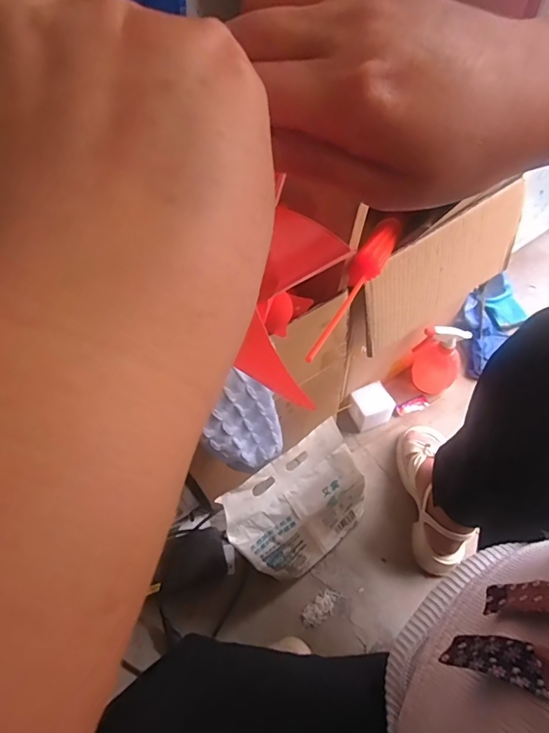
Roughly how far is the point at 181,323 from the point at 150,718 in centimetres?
40.6

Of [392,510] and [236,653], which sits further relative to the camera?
[392,510]

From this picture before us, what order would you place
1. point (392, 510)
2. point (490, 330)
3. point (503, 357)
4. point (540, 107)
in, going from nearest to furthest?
point (540, 107) < point (503, 357) < point (392, 510) < point (490, 330)

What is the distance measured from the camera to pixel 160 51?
0.307 feet

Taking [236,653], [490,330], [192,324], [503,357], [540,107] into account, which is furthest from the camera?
[490,330]

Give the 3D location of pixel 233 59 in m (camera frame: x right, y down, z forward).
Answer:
(-0.009, -0.070, 0.103)

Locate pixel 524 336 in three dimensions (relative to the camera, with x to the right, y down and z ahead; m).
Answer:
(0.296, -0.035, 0.532)

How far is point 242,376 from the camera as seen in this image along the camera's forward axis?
0.512 meters

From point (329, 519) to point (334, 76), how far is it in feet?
2.170

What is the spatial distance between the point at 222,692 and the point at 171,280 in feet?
1.434

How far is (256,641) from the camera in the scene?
2.393 feet

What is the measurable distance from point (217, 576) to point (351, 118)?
30.88 inches

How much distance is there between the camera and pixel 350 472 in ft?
2.129

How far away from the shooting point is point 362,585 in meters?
0.768

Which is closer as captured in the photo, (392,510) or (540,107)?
(540,107)

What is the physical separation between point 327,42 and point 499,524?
25.10 inches

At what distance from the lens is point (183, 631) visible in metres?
0.751

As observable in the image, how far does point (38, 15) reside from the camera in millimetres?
93

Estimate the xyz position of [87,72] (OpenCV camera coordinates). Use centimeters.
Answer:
(-3.6, -5.7, 8.8)

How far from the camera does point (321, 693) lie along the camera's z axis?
0.426 meters

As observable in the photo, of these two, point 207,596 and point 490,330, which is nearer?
point 207,596

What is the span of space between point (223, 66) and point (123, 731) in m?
0.431

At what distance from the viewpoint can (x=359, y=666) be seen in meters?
0.455
